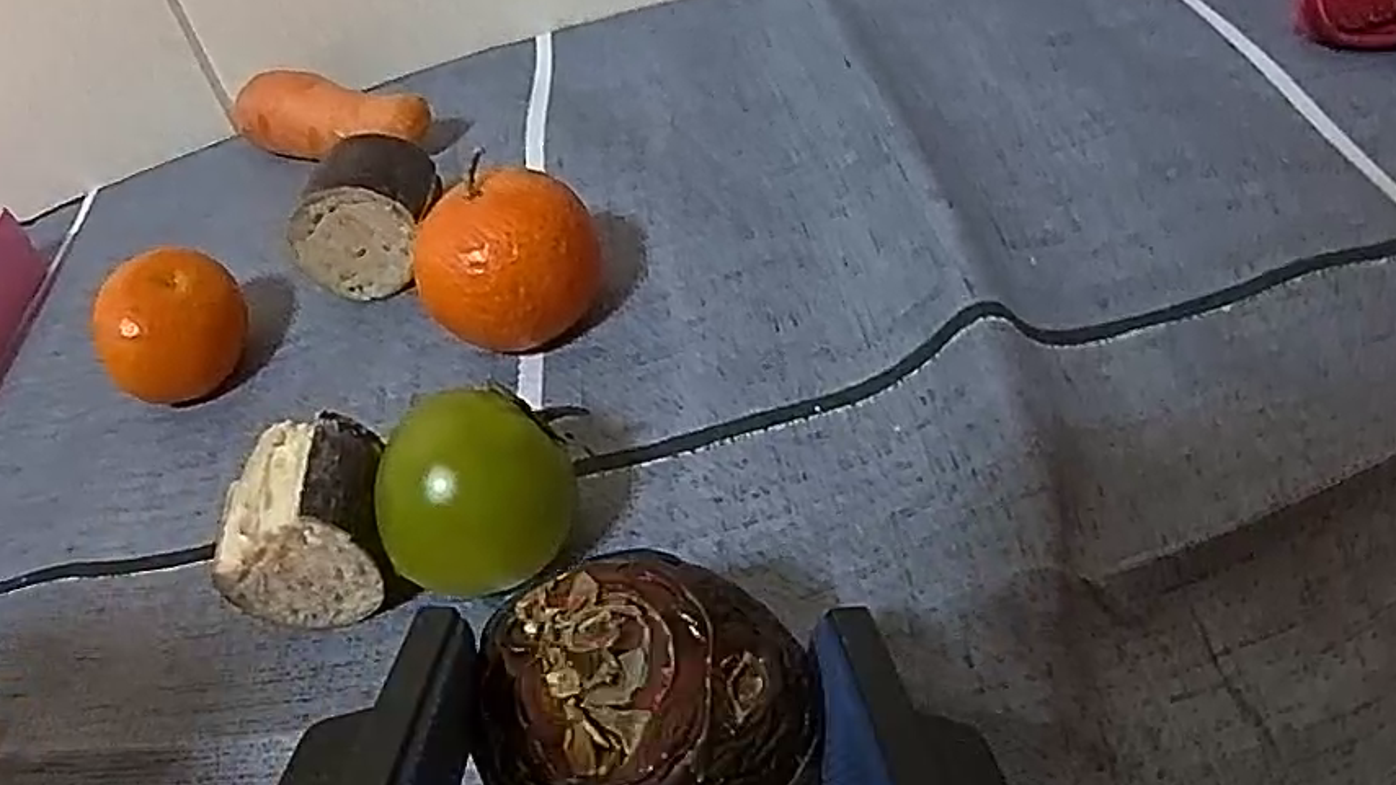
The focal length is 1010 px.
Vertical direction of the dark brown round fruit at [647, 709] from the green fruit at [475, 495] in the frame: down
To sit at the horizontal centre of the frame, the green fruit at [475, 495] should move right.
